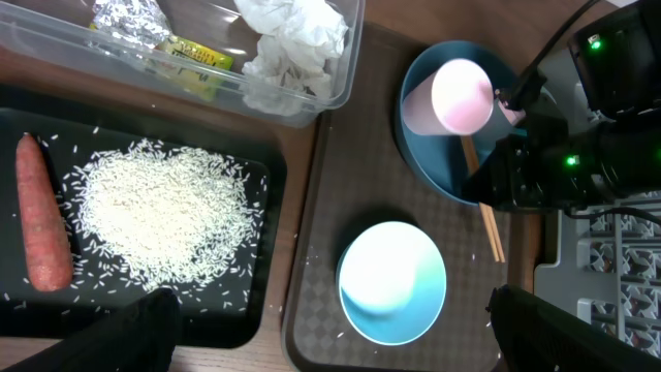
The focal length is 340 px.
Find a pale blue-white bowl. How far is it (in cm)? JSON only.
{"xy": [394, 242], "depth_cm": 36.6}
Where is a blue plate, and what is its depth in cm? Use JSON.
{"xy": [432, 153], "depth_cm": 41.9}
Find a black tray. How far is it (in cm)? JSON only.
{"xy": [42, 115], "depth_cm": 29.7}
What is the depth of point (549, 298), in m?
0.424
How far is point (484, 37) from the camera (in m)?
0.488
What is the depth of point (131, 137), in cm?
31.8
